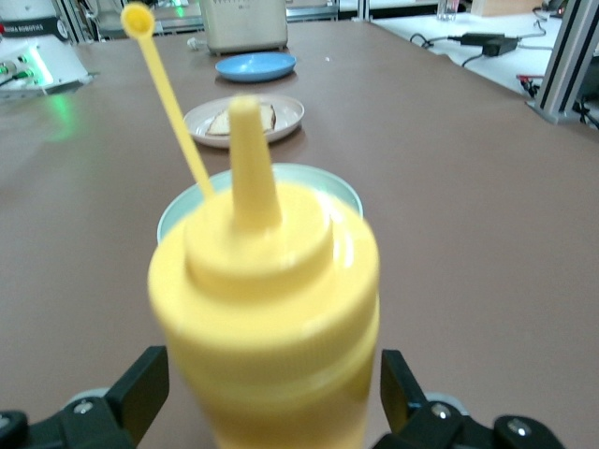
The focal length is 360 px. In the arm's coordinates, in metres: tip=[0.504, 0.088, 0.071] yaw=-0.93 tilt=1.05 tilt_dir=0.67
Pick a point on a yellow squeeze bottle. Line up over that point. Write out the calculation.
Yellow squeeze bottle: at (263, 281)
Spot straight below the gripper: (292, 436)
Gap right in the picture ≈ 0.008 m, ignoring height (the point only appears left of the landing spot because of the viewpoint)
Gap up in the picture ≈ -0.042 m, ignoring height (the point only appears above the landing spot because of the viewpoint)
Picture right, in the arm's axes = (cos(yaw), sin(yaw)) = (cos(-0.93), sin(-0.93)) = (0.598, -0.802)
Picture up, in the arm's axes = (-sin(yaw), cos(yaw)) = (0.802, 0.598)
Move = gap right · picture right + gap up · picture up = 0.008 · (0.598, -0.802) + (-0.042) · (0.802, 0.598) = (-0.029, -0.032) m
Goal = tip + move = (0.504, 0.088) + (-0.029, -0.032) = (0.475, 0.056) m
Distance to move = √((-0.029)² + (-0.032)²) = 0.043 m
Lined up to begin with (within 0.02 m)? 0.043 ≥ 0.02, so no
